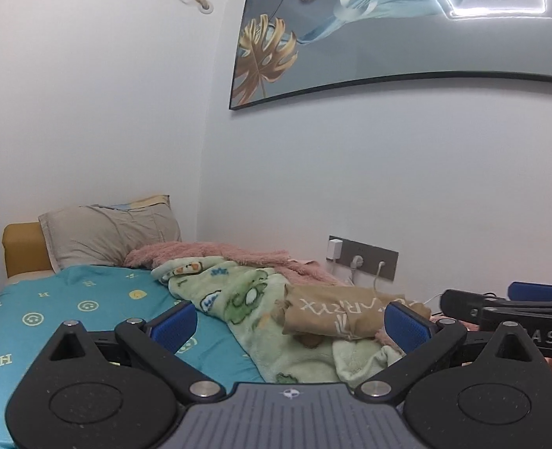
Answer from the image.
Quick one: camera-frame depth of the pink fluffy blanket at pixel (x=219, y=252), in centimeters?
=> 110.1 centimeters
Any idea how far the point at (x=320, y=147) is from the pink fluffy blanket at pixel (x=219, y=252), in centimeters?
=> 53.8 centimeters
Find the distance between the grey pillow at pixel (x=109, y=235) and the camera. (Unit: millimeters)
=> 1140 millimeters
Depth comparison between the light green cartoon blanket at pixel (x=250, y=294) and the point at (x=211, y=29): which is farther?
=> the point at (x=211, y=29)
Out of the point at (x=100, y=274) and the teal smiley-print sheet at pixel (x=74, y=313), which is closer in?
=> the teal smiley-print sheet at pixel (x=74, y=313)
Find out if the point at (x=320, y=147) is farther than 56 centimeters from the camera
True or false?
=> true
